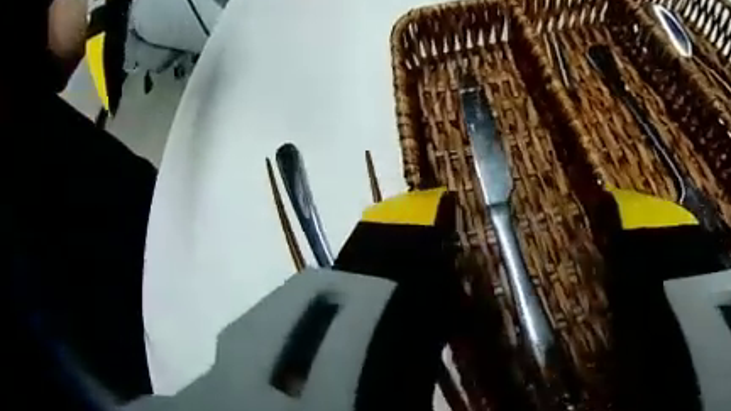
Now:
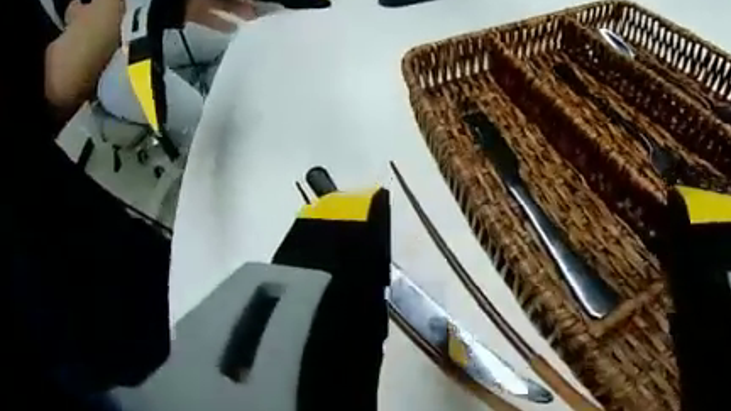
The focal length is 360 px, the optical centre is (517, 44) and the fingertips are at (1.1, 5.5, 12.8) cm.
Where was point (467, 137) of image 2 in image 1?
[460, 134]
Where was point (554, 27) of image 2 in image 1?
out of view
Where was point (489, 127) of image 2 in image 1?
[489, 125]
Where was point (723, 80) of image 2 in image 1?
out of view
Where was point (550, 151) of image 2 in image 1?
[557, 173]
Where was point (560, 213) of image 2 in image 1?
[547, 264]
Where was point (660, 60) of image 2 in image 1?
[722, 59]
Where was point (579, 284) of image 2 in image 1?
[545, 361]
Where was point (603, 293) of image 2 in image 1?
[565, 377]
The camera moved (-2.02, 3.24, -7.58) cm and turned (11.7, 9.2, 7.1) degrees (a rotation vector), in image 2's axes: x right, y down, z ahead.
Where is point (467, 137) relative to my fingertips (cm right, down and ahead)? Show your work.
Match in image 1: (460, 134)
Lens distortion: small
With the camera's turn undone = (460, 134) rotated by (-11.7, -9.2, -7.1) degrees = (409, 234)
Disparity in y = 234 - 137 = 97 px
Pixels from centre = 234 - 44 = 190 px
Depth = (focal length × move down - pixels from centre × move ahead) / disparity = (360 × 3.24 - 190 × (-7.58)) / 97 = (1166.4 - (-1440.2)) / 97 = 2606.6 / 97 = 26.9 cm
Right of the camera ≈ -3.9 cm
Down from the camera ≈ 7.3 cm
From the fingertips = (right, down, depth) - fingertips = (-3.9, 7.3, 26.9) - (1.1, 5.5, 12.8) = (-5.0, 1.8, 14.1) cm
Between the fingers? no
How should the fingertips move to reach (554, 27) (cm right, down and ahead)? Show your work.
Match in image 1: out of view, so can't triangulate
Depth ≈ 36.1 cm
Right of the camera ≈ 3.6 cm
Down from the camera ≈ -1.6 cm
From the fingertips = (right, down, depth) - fingertips = (3.6, -1.6, 36.1) - (1.1, 5.5, 12.8) = (2.5, -7.1, 23.3) cm
Between the fingers? no
